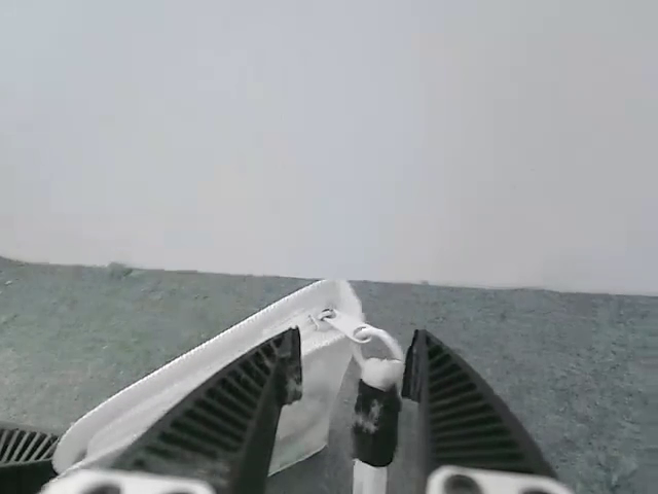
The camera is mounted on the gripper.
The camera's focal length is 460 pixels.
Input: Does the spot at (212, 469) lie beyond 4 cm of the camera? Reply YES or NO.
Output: YES
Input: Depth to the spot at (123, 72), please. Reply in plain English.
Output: The depth is 47.3 cm.
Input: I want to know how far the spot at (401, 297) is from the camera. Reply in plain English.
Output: Roughly 50.2 cm from the viewpoint.
